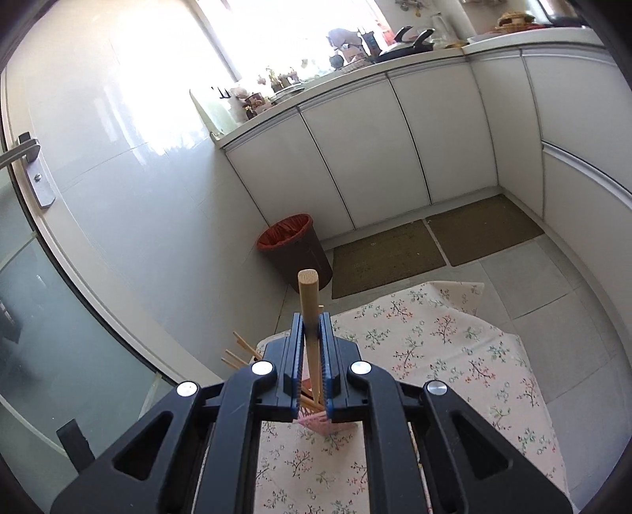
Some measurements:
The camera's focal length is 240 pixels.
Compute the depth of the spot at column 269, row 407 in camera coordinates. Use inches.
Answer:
Around 2.5 in.
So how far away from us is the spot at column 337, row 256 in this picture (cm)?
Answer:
It's roughly 125.1 cm from the lens.
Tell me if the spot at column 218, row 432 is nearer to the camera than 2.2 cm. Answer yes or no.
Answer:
no
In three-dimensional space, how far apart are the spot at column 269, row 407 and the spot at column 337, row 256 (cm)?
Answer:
I get 119.9 cm.
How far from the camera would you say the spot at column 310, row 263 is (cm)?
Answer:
Close to 103.3 cm.
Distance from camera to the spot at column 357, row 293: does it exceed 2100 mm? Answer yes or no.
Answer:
no
